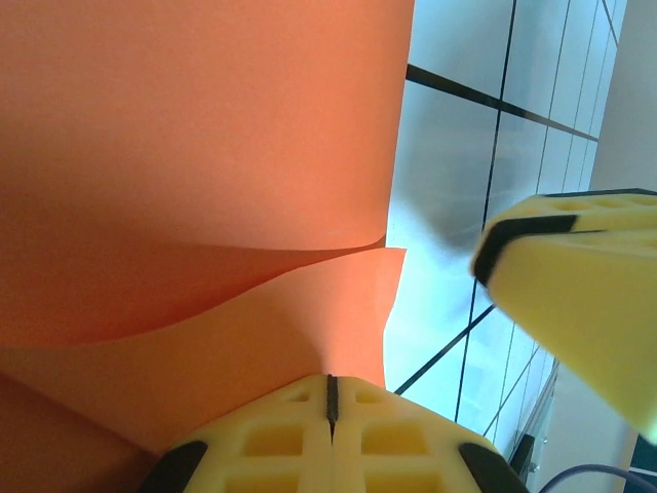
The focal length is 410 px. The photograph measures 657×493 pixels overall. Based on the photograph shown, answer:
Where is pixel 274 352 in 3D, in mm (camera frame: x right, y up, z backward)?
(-11, -21, -84)

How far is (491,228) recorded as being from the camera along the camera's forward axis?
0.10 m

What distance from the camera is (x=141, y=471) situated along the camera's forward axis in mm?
64

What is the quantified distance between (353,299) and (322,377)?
2.2cm

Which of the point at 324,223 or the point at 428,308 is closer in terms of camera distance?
the point at 324,223

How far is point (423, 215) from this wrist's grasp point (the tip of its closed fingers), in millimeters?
64

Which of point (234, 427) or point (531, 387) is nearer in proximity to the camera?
point (234, 427)

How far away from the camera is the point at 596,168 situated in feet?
1.66

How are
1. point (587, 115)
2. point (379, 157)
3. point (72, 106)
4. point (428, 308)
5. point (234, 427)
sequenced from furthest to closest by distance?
point (587, 115) → point (428, 308) → point (379, 157) → point (234, 427) → point (72, 106)

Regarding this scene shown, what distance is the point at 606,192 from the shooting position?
12.3 cm

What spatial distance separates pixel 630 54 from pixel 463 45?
0.49m

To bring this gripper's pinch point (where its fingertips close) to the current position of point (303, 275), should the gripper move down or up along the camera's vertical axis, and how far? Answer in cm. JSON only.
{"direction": "up", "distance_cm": 2.8}

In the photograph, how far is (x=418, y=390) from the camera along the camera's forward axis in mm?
155

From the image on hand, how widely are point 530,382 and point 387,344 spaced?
34.3 cm

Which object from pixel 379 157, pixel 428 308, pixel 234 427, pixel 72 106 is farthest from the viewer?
pixel 428 308

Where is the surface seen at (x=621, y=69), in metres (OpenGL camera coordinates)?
(0.347, 0.211, -0.473)

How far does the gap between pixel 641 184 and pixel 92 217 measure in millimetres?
620

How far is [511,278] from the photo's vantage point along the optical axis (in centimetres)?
8.8

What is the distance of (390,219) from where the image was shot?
0.368 feet

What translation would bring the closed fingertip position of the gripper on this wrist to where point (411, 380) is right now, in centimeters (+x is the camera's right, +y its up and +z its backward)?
(2.9, -1.4, -5.4)

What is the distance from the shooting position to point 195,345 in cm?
6.8

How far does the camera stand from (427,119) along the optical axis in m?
0.12

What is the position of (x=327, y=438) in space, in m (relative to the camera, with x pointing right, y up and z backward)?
(0.000, -0.031, -0.066)

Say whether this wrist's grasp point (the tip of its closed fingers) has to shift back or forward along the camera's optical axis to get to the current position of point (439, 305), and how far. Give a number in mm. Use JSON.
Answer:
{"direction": "forward", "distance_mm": 62}

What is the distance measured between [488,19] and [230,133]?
0.393 ft

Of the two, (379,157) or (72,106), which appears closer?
(72,106)

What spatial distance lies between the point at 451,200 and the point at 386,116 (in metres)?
0.06
